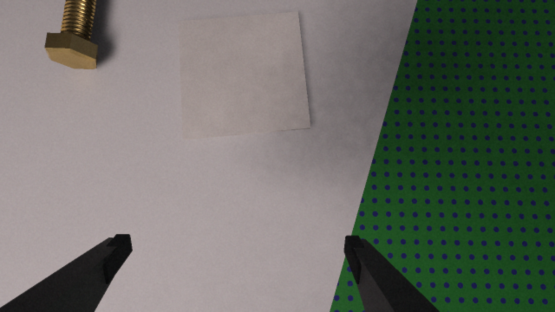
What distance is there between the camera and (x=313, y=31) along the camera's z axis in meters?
0.24

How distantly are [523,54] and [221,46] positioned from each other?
24.8cm

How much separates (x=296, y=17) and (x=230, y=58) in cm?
6.4

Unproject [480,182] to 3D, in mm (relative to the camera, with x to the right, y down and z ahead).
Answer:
(156, 20, 225)

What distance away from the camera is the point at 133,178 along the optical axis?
225 millimetres

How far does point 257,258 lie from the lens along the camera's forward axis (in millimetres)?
216

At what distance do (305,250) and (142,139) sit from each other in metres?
0.15

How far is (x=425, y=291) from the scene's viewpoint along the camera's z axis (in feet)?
0.70

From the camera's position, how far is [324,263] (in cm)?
21.5

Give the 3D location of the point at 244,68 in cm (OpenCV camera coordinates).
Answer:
(-2.7, -7.1, 23.5)

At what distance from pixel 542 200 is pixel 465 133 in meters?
0.07

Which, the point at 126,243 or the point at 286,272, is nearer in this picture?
the point at 126,243

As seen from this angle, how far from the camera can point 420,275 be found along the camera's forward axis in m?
0.21

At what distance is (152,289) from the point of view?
0.21m

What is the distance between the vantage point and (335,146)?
0.23 m

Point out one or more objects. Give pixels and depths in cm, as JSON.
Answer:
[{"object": "bolt", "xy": [75, 36], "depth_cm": 21.1}]

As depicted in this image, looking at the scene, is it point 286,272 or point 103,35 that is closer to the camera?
point 286,272

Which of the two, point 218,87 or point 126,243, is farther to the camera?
point 218,87
